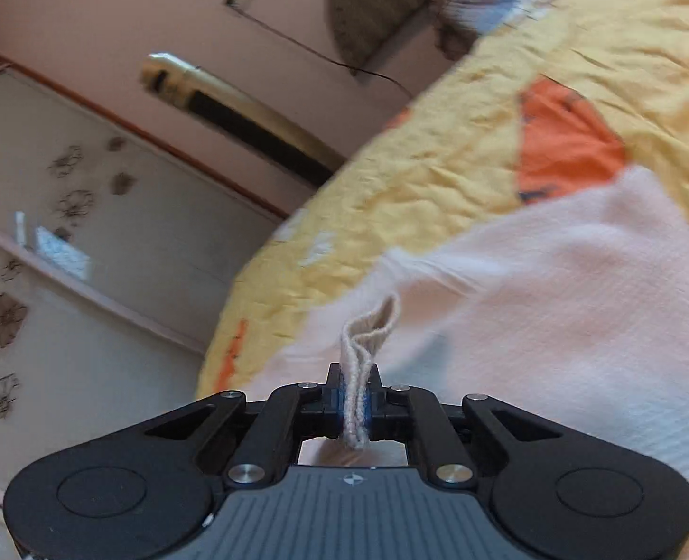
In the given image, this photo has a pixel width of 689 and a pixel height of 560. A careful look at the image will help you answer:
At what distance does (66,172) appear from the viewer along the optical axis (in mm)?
994

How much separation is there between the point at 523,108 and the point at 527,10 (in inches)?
9.75

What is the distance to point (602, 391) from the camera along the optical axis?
114mm

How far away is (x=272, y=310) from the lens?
1.786 feet

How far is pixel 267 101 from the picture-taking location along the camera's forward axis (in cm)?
121.6

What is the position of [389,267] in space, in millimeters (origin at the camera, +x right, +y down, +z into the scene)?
(38, -11, 299)

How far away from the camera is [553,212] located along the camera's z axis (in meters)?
0.189

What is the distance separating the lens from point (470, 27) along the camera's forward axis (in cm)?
59.3

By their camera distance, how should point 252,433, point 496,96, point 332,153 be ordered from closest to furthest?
point 252,433 → point 496,96 → point 332,153

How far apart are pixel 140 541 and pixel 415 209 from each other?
34.2 centimetres

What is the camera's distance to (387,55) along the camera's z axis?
1041 millimetres

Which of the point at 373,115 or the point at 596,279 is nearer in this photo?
the point at 596,279

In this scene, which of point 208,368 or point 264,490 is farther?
point 208,368

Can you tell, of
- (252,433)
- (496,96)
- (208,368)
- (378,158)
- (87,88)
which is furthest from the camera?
(87,88)

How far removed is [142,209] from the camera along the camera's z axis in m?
1.173

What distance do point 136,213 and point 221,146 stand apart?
18.75 inches

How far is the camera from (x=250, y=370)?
0.501 metres

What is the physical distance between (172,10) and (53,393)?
53.26 inches

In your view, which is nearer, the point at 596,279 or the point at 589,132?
the point at 596,279

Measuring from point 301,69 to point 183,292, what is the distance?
89.3 centimetres

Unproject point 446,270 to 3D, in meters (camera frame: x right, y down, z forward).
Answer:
(0.070, -0.007, 0.236)

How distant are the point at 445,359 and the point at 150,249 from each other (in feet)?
3.905

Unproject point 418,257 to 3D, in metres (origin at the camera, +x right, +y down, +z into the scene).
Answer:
(0.059, -0.018, 0.278)
